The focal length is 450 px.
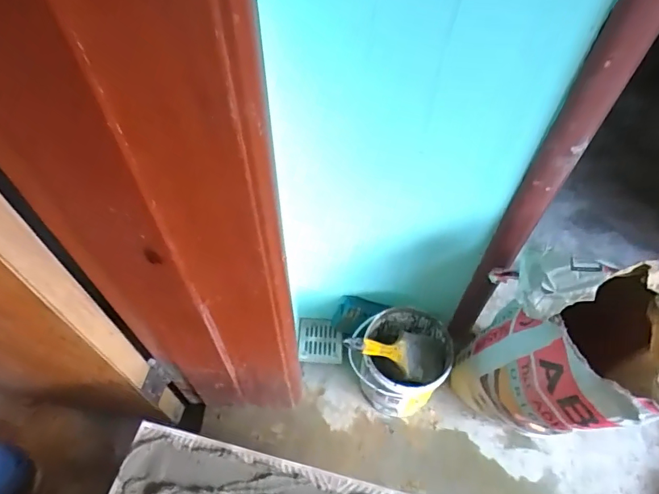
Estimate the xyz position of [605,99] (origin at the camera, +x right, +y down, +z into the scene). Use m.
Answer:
(0.328, -0.175, 0.537)

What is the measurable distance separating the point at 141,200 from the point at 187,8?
8.10 inches

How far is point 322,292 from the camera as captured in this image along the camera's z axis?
3.387ft

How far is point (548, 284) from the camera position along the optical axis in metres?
0.611

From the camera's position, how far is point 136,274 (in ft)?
1.862

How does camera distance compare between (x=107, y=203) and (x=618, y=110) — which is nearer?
(x=107, y=203)

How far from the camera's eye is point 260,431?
982 mm

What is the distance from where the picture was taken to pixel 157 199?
17.37 inches

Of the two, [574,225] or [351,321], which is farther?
[574,225]

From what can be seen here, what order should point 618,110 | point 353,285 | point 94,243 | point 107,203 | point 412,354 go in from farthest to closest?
1. point 618,110
2. point 353,285
3. point 412,354
4. point 94,243
5. point 107,203

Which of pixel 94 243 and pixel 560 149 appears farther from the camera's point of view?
pixel 560 149

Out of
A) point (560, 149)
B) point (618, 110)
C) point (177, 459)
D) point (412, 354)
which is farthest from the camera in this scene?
point (618, 110)

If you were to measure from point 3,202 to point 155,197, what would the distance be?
0.164m

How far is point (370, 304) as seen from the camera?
1.015 metres

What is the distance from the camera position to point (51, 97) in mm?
361

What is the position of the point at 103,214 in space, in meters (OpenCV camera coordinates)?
(-0.233, -0.033, 0.467)

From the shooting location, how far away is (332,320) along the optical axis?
1.076 m

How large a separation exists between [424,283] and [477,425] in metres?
0.341

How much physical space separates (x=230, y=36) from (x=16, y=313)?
0.504m

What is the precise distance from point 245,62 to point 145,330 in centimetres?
51.8

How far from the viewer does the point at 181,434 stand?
676 millimetres

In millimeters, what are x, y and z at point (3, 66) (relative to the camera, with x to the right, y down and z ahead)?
(-246, -136, 342)

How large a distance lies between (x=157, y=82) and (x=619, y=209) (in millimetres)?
1452
